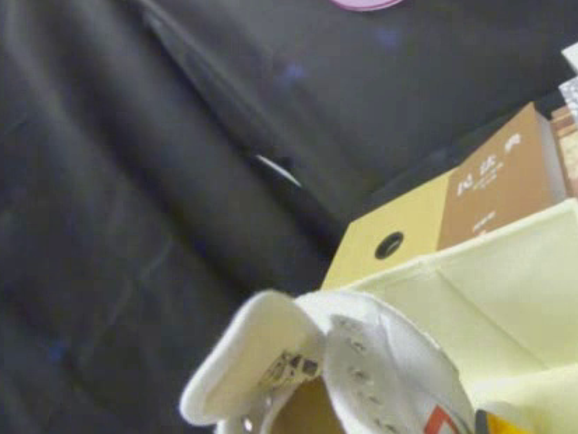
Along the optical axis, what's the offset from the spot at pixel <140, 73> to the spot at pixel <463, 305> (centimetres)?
-64.7 cm

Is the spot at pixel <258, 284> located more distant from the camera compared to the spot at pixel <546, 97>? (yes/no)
yes

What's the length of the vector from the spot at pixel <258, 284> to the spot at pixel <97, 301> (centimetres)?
32.0 cm

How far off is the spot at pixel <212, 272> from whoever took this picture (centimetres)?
82.2 cm

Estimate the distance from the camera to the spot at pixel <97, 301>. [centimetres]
68.9 cm

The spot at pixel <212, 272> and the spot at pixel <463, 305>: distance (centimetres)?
62.0 cm

